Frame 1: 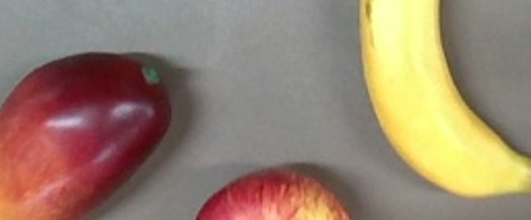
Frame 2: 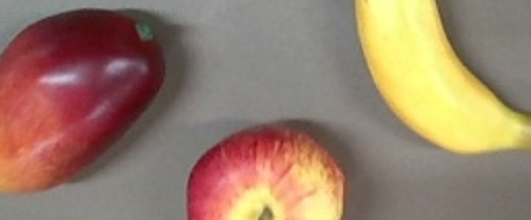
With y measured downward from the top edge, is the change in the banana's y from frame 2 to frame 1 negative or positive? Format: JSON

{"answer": "positive"}

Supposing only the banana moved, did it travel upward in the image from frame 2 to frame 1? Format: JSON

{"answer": "no"}

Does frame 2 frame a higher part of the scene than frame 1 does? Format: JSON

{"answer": "no"}

